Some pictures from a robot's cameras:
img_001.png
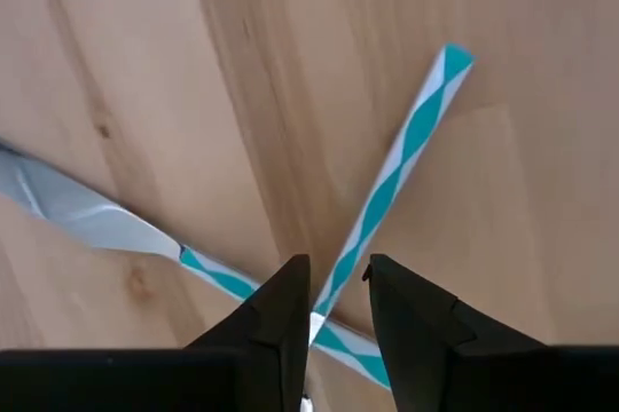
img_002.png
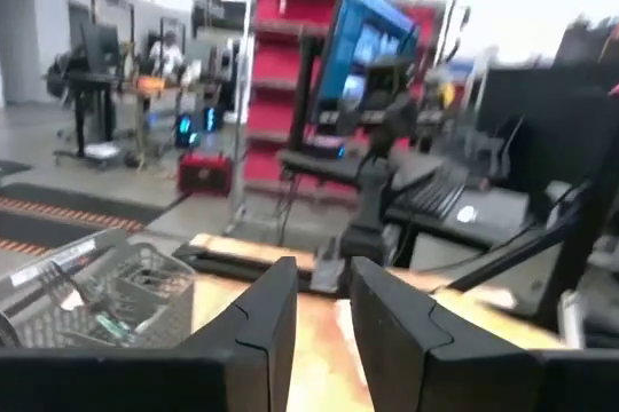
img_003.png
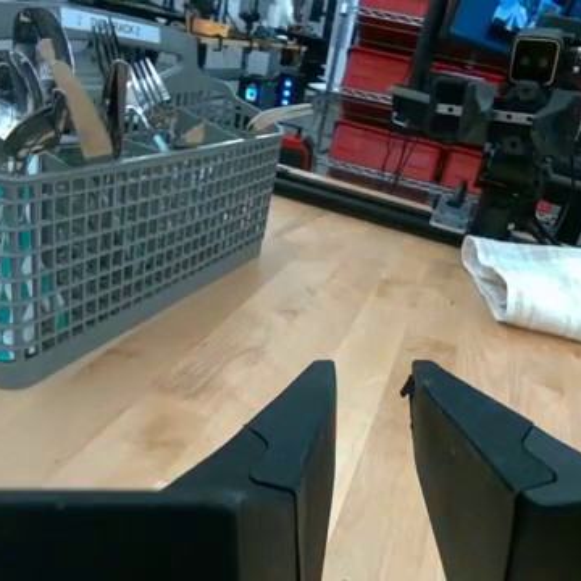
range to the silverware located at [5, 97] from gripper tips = 30.5cm.
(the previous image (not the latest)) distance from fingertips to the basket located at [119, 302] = 43.6cm.
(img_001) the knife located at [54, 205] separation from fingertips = 10.3cm.
